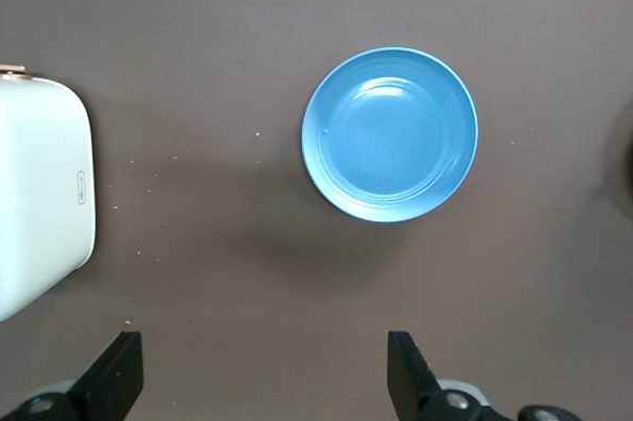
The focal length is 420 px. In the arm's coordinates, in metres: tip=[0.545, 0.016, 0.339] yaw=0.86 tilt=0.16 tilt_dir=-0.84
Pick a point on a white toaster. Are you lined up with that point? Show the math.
White toaster: at (20, 202)
Spot straight below the gripper: (289, 164)
Offset right in the picture ≈ -0.233 m
Offset up in the picture ≈ 0.000 m
Picture right, in the arm's axes = (cos(yaw), sin(yaw)) = (cos(0.86), sin(0.86)) = (0.652, 0.758)
Picture up, in the arm's axes = (-sin(yaw), cos(yaw)) = (-0.758, 0.652)
Move = offset right * picture right + offset up * picture up = -0.233 * (0.652, 0.758) + 0.000 * (-0.758, 0.652) = (-0.152, -0.177) m
New position = tip + move = (0.545, 0.016) + (-0.152, -0.177) = (0.393, -0.161) m
Distance to move = sqrt((-0.152)^2 + (-0.177)^2) = 0.233 m
Lined up (within 0.02 m)? 0.233 >= 0.02, so no
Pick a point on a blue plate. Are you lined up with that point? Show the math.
Blue plate: at (390, 130)
Spot straight below the gripper: (289, 164)
Offset right in the picture ≈ 0.118 m
Offset up in the picture ≈ 0.039 m
Picture right, in the arm's axes = (cos(yaw), sin(yaw)) = (cos(0.86), sin(0.86)) = (0.652, 0.758)
Picture up, in the arm's axes = (-sin(yaw), cos(yaw)) = (-0.758, 0.652)
Move = offset right * picture right + offset up * picture up = 0.118 * (0.652, 0.758) + 0.039 * (-0.758, 0.652) = (0.047, 0.115) m
New position = tip + move = (0.545, 0.016) + (0.047, 0.115) = (0.592, 0.131) m
Distance to move = sqrt(0.047^2 + 0.115^2) = 0.124 m
Lined up (within 0.02 m)? 0.124 >= 0.02, so no
